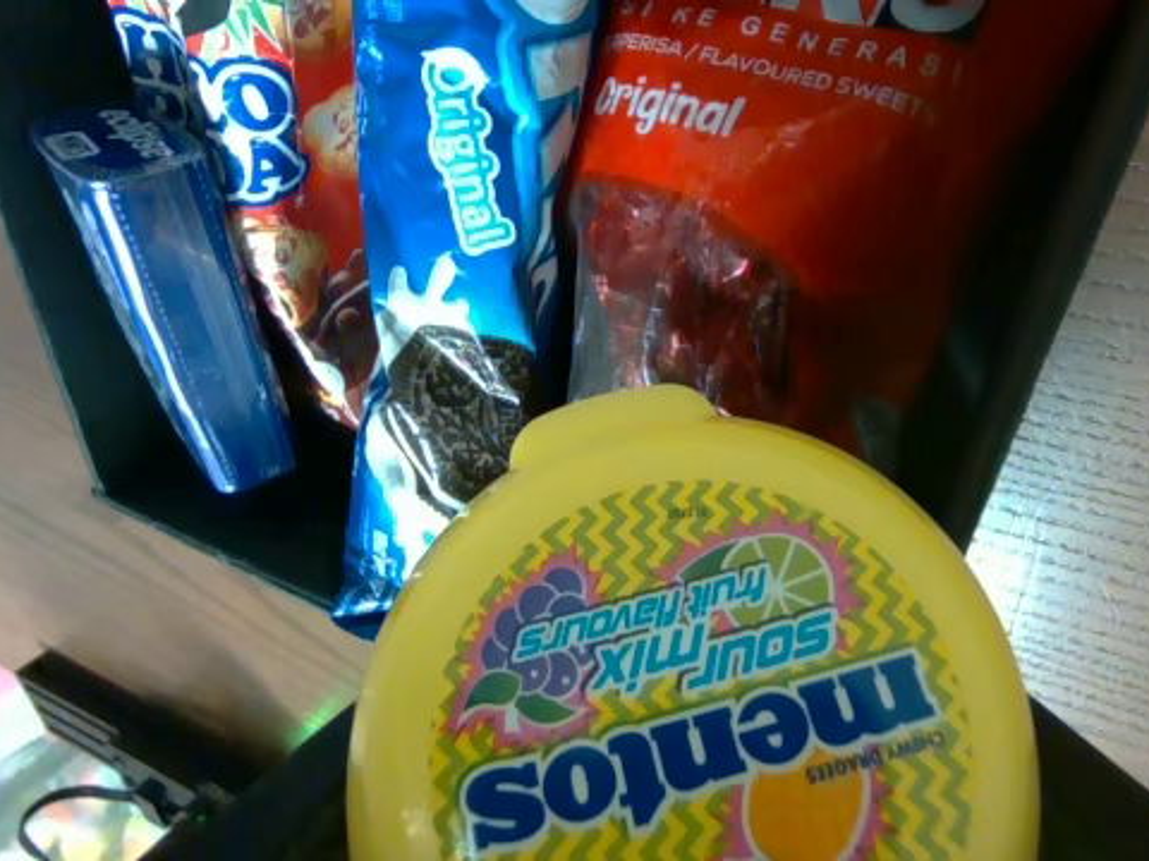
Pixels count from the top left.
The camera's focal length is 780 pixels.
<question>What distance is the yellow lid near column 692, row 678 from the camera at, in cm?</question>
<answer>6.7 centimeters</answer>
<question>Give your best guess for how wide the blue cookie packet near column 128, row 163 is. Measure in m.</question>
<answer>0.026 meters</answer>
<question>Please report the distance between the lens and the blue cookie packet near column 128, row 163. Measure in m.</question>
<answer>0.136 meters</answer>
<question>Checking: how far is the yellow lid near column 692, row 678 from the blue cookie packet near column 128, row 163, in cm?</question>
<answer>13.8 centimeters</answer>
